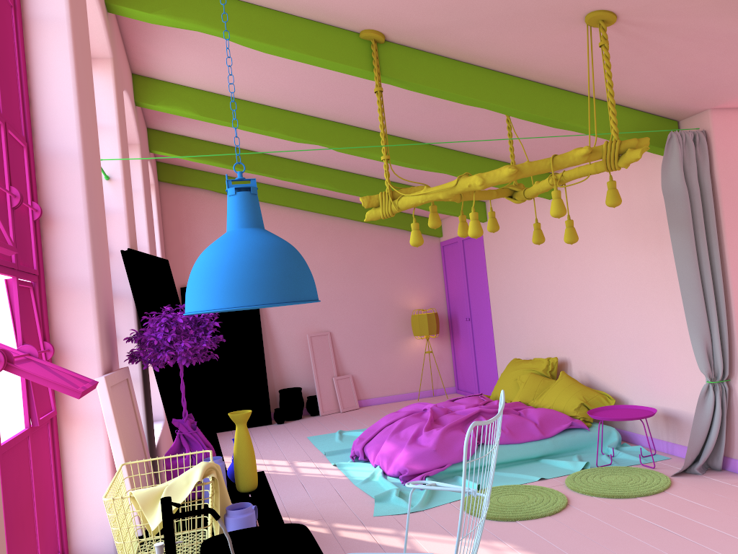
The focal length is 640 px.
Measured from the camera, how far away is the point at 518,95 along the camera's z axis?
5038 mm

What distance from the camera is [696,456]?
5233 millimetres

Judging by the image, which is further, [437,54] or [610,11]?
[437,54]

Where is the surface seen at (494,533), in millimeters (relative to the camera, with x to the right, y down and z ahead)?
(864, 1719, 4415)

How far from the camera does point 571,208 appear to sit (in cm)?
708

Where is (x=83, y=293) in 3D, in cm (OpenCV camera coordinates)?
(-124, 4, 277)

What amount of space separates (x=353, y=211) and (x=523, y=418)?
5.09 m

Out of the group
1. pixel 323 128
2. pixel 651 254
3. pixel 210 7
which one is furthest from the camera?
pixel 323 128

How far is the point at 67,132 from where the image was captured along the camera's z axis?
9.14ft

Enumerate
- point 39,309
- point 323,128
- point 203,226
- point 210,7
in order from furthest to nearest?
point 203,226 → point 323,128 → point 210,7 → point 39,309

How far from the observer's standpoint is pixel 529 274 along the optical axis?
8100 millimetres

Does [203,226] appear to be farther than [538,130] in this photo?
Yes

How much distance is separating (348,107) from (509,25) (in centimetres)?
225

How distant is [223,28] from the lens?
4.48m

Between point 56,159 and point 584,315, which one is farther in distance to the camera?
point 584,315

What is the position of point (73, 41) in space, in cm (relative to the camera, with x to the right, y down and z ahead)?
(-130, -107, 282)

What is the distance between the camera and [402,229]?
1064 centimetres

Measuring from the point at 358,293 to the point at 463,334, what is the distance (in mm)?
1835

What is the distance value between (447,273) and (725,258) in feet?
19.3

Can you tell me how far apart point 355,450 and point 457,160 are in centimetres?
333

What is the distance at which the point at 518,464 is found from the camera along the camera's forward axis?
605 centimetres

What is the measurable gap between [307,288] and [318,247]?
26.3 feet

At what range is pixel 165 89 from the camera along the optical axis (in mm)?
6297
